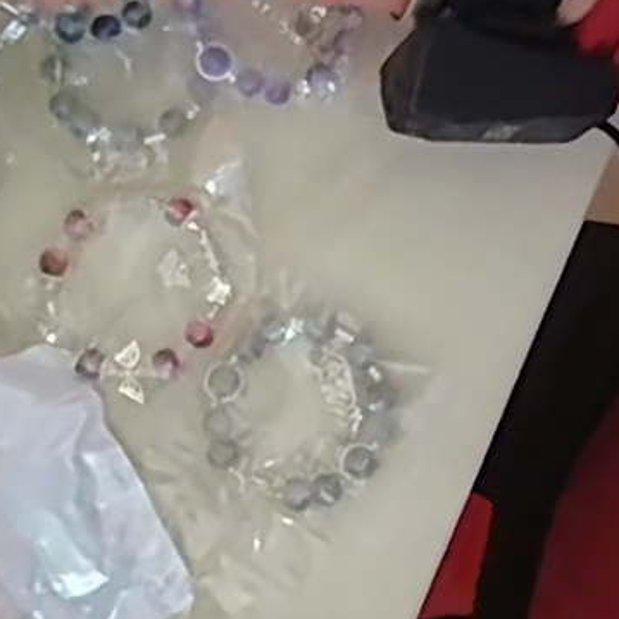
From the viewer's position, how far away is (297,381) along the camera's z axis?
1.104 feet

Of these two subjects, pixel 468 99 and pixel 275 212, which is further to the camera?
pixel 275 212

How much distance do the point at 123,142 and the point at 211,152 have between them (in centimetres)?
2.9

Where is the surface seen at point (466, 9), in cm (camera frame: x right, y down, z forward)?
(4.7, -9.0, 30.4)

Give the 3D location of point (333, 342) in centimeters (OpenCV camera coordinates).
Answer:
(0.8, 1.0, 33.8)

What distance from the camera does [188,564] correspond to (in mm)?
333

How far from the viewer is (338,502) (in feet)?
1.095

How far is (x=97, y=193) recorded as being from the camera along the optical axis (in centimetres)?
34.1

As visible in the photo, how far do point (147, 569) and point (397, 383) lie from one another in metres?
0.097

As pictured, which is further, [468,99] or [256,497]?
[256,497]

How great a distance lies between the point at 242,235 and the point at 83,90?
0.072 meters

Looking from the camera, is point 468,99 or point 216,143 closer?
point 468,99

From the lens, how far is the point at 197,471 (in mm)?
332

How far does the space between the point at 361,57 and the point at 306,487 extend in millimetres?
142

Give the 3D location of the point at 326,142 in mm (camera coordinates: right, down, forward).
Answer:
(6, -56, 345)

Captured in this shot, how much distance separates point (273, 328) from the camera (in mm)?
337

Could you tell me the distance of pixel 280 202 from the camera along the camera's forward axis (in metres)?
0.344

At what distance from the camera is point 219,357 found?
336 millimetres

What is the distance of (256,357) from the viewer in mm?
336

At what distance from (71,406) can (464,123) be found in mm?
152
